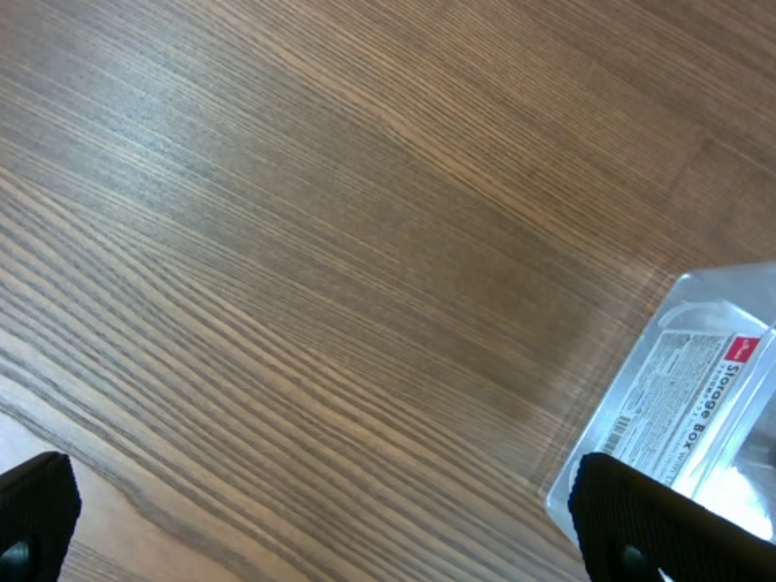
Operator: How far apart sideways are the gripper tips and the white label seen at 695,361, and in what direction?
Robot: right 171 millimeters
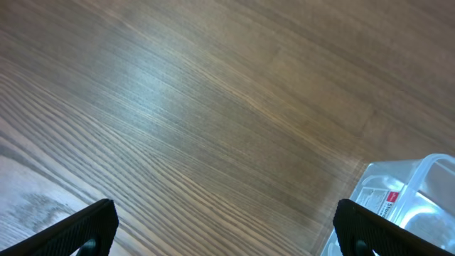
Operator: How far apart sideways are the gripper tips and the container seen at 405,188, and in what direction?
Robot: right 176 millimeters
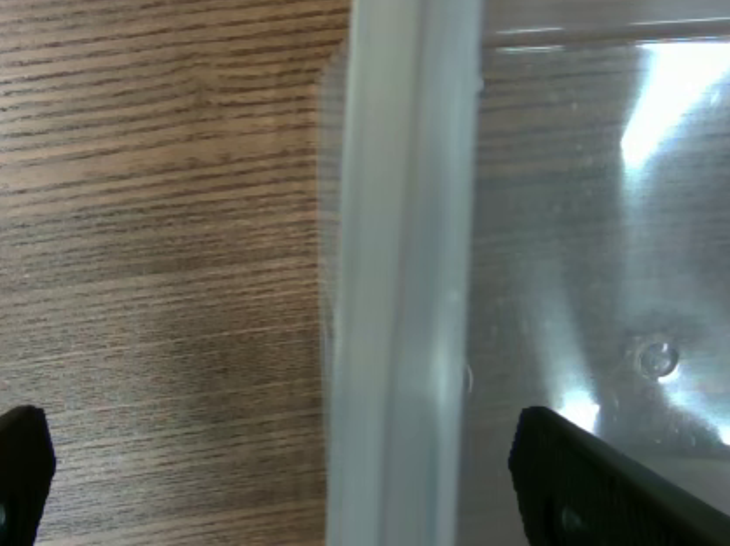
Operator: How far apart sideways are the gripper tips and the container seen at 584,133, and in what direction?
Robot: right 71 millimeters
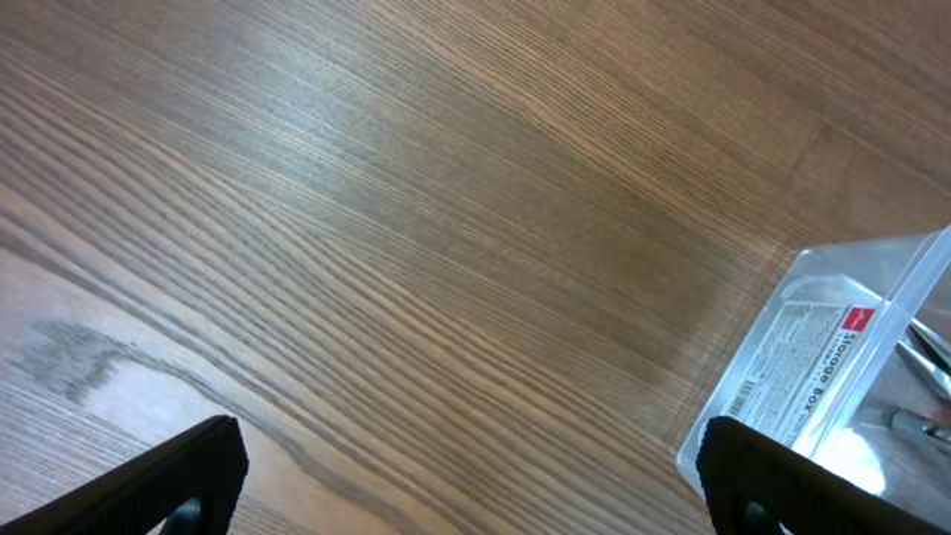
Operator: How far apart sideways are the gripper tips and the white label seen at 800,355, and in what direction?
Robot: right 164 millimeters
